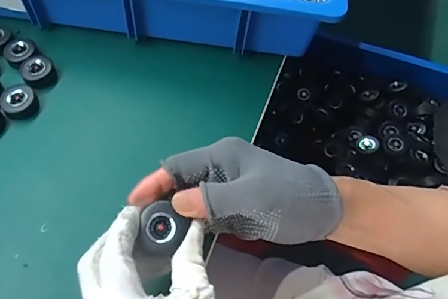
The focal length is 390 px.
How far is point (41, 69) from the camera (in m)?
0.445
